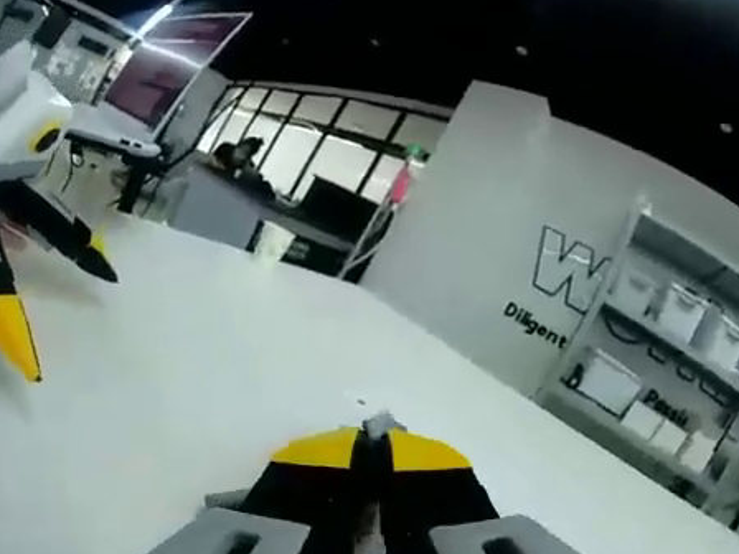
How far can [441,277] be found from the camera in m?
2.71

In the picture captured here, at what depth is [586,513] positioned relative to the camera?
1.052 ft

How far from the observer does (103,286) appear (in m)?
0.28

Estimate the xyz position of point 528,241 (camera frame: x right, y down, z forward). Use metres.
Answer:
(1.191, -0.261, 2.417)

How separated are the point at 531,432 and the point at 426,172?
2576mm

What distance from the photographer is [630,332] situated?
6.254 feet

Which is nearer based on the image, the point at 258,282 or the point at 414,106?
the point at 258,282

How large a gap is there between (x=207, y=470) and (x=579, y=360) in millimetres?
2311

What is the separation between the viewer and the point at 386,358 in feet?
1.89

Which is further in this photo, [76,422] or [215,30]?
[215,30]

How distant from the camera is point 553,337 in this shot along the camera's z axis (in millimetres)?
2214

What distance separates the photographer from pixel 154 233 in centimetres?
51.5

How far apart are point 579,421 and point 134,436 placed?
2498mm

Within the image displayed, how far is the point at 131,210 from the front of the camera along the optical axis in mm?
550

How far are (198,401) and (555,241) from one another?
2.59 meters

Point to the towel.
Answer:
(380, 429)

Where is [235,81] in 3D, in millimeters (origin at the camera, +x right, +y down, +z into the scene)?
(-2499, -3670, 5461)

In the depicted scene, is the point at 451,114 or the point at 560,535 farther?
the point at 451,114
